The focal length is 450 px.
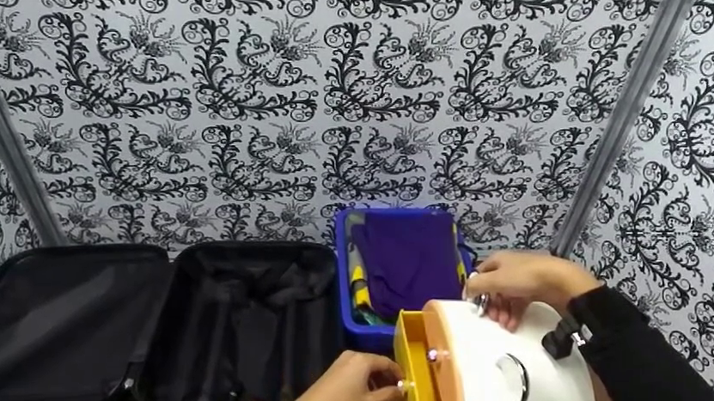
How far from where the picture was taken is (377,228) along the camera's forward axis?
0.950 metres

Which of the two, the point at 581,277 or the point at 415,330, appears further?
the point at 415,330

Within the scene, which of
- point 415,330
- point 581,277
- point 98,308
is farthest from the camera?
point 98,308

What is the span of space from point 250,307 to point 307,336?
142 mm

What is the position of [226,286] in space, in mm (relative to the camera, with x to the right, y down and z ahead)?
(-266, 175, 897)

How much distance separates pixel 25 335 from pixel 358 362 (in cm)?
58.0

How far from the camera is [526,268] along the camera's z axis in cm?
57.4

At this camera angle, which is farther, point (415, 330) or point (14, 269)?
point (14, 269)

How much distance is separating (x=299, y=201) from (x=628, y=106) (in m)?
0.690

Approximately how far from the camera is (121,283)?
820 millimetres

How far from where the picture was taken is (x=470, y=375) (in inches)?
21.62

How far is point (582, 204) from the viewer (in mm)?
1046

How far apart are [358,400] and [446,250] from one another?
0.451 metres

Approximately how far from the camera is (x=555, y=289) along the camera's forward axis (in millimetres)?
556

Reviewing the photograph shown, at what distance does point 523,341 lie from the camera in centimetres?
58.3

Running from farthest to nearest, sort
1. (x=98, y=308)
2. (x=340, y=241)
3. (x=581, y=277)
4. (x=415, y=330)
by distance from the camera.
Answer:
(x=340, y=241), (x=98, y=308), (x=415, y=330), (x=581, y=277)

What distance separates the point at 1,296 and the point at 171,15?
23.32 inches

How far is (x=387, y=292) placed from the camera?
81.2 centimetres

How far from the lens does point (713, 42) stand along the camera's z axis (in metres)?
0.747

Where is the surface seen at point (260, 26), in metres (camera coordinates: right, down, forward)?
(-0.162, -0.289, 0.752)

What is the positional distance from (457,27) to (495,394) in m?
0.585

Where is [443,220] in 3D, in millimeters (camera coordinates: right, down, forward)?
(194, 48, 1025)

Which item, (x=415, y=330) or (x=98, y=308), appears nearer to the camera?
(x=415, y=330)
